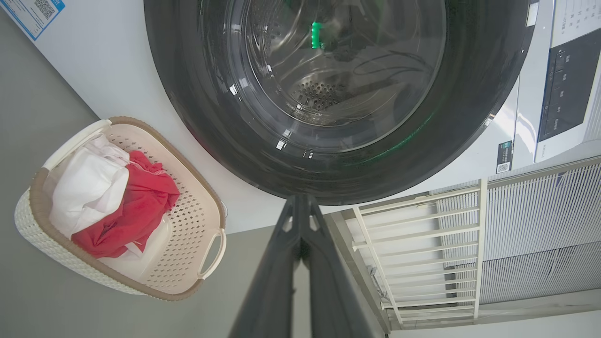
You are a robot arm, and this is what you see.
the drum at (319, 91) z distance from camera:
0.385m.
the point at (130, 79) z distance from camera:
0.373m.
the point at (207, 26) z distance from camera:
0.296m.
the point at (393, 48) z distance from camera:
0.319m.
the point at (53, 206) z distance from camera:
0.268m.
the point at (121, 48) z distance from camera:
0.344m.
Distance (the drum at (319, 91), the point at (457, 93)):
0.198m.
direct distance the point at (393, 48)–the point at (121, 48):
0.411m.
